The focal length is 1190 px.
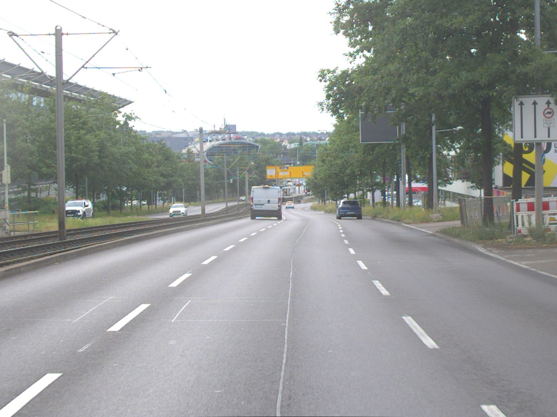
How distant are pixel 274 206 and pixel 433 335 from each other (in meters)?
66.4

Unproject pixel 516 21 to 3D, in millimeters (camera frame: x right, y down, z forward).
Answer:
(7875, -6157, 39362)

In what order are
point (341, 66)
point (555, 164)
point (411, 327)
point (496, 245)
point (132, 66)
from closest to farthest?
point (411, 327) → point (496, 245) → point (132, 66) → point (341, 66) → point (555, 164)

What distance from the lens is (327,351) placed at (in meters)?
11.2

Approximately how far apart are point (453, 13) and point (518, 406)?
27322 mm

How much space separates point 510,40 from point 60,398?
2963 centimetres

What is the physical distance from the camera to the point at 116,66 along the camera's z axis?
41513 millimetres

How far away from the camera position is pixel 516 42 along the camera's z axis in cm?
3266

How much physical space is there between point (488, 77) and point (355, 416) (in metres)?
25.1

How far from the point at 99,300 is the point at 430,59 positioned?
21.3 meters

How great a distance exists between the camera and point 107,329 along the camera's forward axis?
12834 mm

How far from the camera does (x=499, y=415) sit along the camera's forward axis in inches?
319

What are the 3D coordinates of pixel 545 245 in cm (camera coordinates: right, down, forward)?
(669, 93, 2984)

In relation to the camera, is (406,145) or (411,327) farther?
(406,145)

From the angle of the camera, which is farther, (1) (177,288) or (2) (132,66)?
(2) (132,66)

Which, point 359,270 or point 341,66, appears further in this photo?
point 341,66

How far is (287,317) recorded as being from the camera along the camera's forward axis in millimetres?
14231

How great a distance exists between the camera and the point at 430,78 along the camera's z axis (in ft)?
109

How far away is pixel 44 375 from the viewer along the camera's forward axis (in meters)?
9.67

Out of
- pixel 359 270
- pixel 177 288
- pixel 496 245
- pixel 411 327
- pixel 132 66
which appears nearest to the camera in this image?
pixel 411 327

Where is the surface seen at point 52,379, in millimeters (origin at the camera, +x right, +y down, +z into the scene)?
(-1781, 1347, 9430)

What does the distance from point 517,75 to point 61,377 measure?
29.8 metres

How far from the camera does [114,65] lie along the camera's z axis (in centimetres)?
4155
